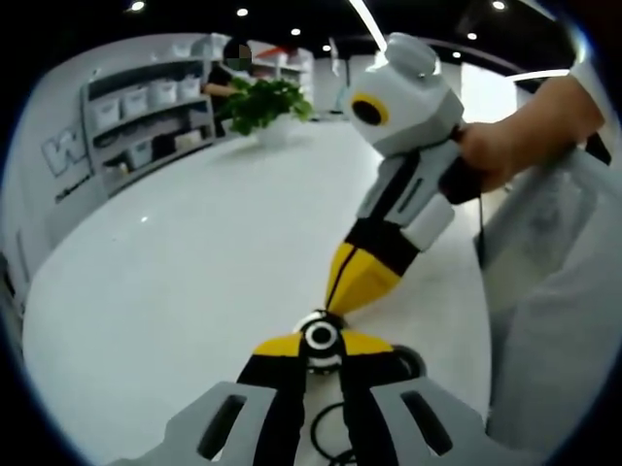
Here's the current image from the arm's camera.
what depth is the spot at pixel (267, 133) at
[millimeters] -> 684
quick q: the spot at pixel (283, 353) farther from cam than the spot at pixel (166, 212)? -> no
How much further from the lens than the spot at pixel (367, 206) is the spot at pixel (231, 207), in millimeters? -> 172
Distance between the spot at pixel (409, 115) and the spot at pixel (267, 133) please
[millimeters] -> 709
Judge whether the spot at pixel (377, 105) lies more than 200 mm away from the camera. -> no
